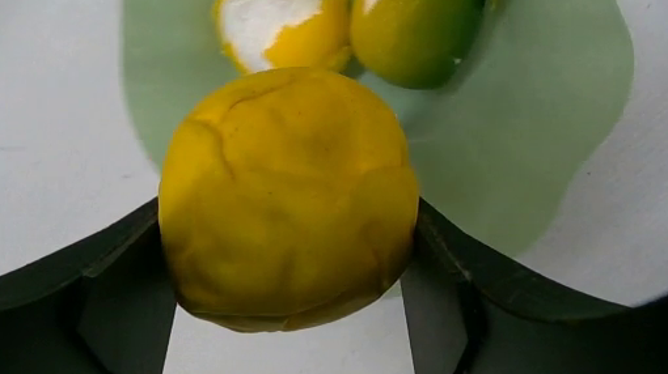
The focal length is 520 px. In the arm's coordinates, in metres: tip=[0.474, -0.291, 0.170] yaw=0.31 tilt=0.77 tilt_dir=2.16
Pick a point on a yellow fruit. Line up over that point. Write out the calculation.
Yellow fruit: at (288, 191)
Where the gripper would land: (291, 202)
Error right in the image ≈ 0.012 m
Error up in the image ≈ 0.013 m
Image right, in the arm's axes = (cos(yaw), sin(yaw)) = (cos(0.31), sin(0.31)) = (0.952, 0.305)
Image up, in the arm's axes = (-sin(yaw), cos(yaw)) = (-0.305, 0.952)
Move = error right × image right + error up × image up = 0.012 × (0.952, 0.305) + 0.013 × (-0.305, 0.952) = (0.007, 0.016) m
Goal = tip + move = (0.474, -0.291) + (0.007, 0.016) = (0.481, -0.275) m
Length of the move = √(0.007² + 0.016²) = 0.017 m
Lined up already (within 0.02 m)? 0.017 < 0.02, so yes
